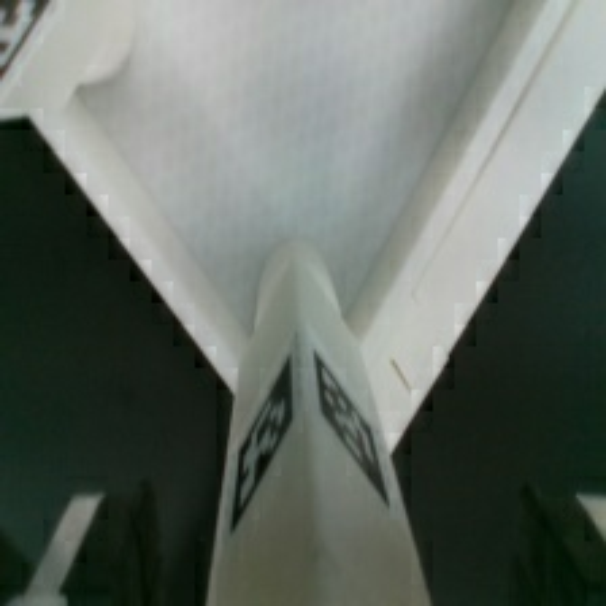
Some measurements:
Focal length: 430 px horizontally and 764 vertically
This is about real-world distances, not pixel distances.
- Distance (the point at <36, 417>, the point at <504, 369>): 8.3in
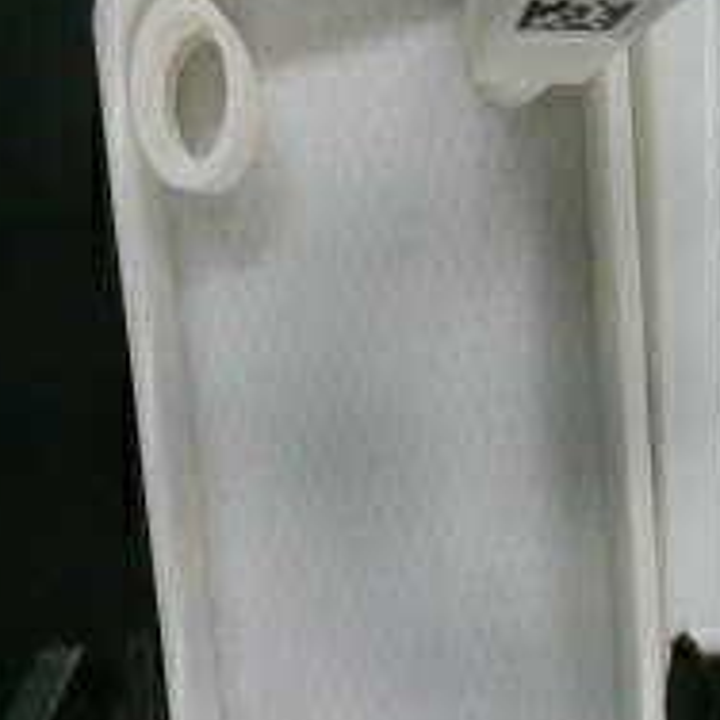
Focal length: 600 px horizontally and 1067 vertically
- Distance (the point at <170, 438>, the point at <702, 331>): 6.4in
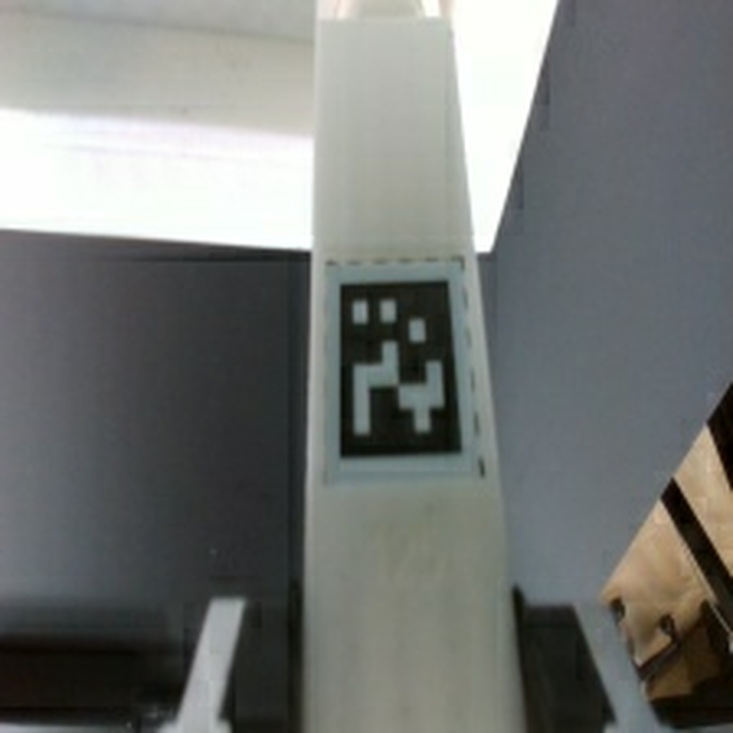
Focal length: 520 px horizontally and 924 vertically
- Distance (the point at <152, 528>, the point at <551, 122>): 10.4in
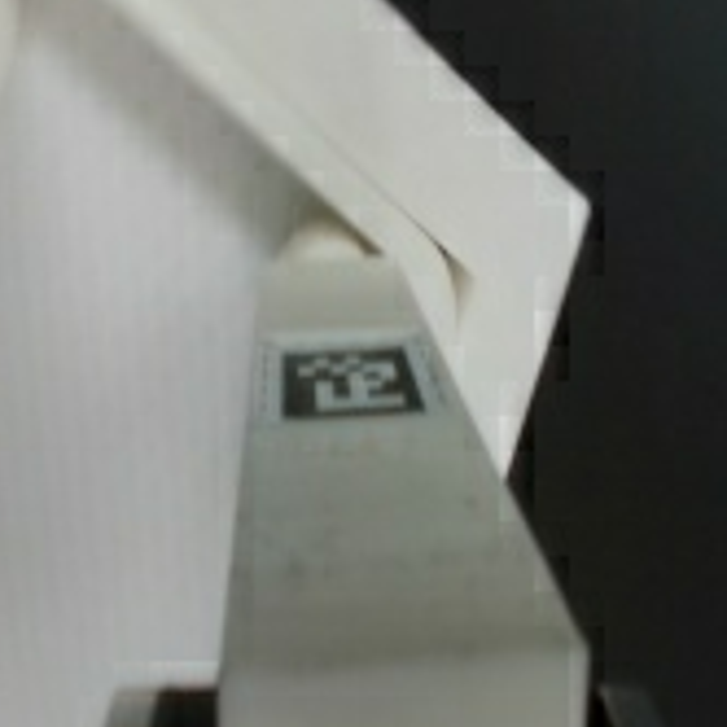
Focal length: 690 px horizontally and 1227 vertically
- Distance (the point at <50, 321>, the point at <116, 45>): 1.8in
